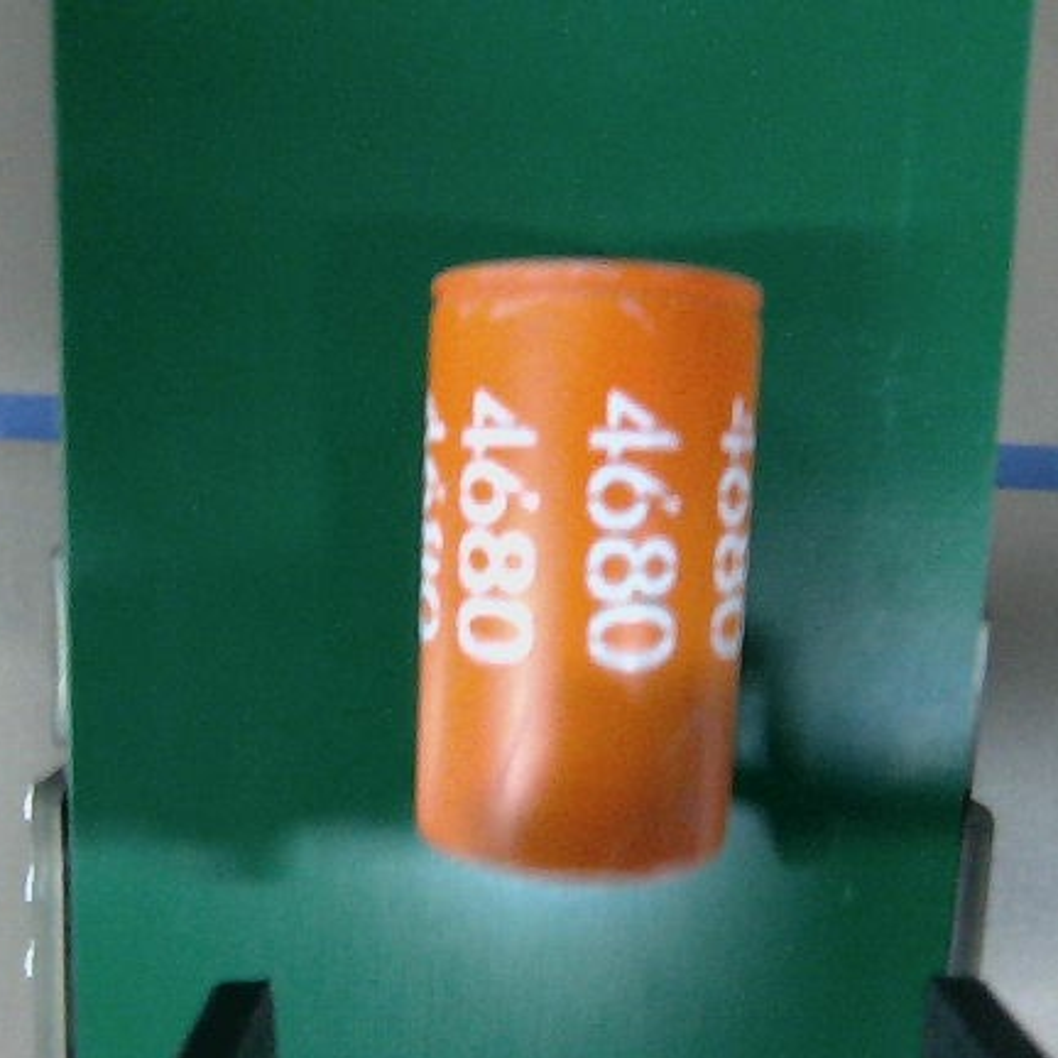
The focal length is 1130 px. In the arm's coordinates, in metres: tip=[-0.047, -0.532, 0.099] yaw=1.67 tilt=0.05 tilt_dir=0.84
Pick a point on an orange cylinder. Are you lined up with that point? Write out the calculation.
Orange cylinder: at (593, 385)
Where the gripper would land: (583, 908)
Offset right in the picture ≈ -0.002 m
Offset up in the picture ≈ 0.086 m
Picture right, in the arm's axes = (cos(yaw), sin(yaw)) = (cos(1.67), sin(1.67)) = (-0.099, 0.995)
Picture up, in the arm's axes = (-sin(yaw), cos(yaw)) = (-0.995, -0.099)
Move = offset right · picture right + offset up · picture up = -0.002 · (-0.099, 0.995) + 0.086 · (-0.995, -0.099) = (-0.085, -0.011) m
Target = tip + move = (-0.047, -0.532) + (-0.085, -0.011) = (-0.132, -0.543) m
Length of the move = √((-0.085)² + (-0.011)²) = 0.086 m
Lined up (within 0.02 m)? 0.086 ≥ 0.02, so no
